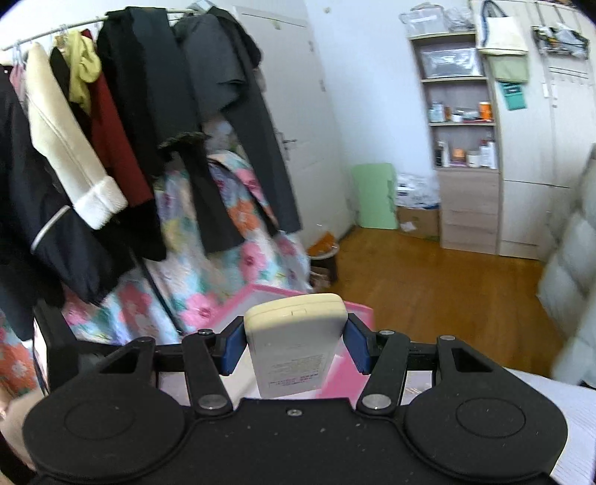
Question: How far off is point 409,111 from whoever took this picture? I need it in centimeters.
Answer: 178.7

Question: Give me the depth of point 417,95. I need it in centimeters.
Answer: 167.2

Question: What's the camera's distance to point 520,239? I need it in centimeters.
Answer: 144.2

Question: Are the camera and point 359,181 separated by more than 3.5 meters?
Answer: No.

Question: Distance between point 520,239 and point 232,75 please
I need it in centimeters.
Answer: 194.9

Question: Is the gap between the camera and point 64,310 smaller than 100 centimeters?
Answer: Yes.

